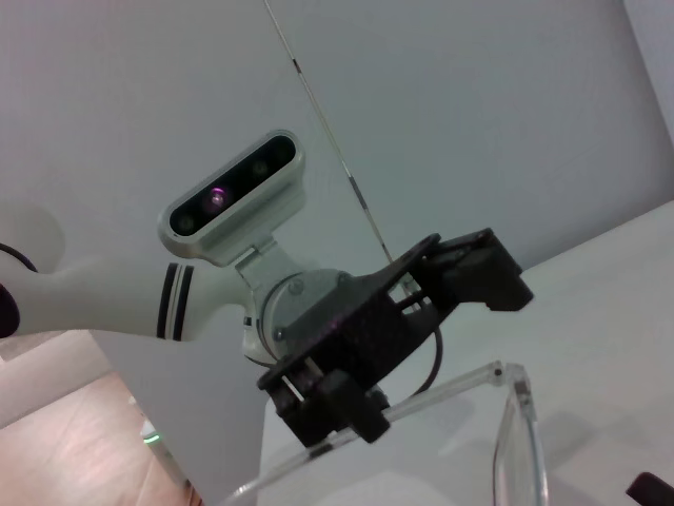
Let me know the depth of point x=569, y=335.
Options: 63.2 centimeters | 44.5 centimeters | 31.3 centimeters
63.2 centimeters
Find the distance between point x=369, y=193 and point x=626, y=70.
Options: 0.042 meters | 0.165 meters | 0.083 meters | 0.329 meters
0.329 meters
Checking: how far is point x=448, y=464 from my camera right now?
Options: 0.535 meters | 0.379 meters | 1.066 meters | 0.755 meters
0.535 meters
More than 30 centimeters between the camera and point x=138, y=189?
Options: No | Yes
Yes
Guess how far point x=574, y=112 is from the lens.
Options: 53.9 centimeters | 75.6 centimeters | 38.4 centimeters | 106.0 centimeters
75.6 centimeters
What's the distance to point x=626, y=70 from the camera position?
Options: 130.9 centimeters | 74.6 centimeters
74.6 centimeters
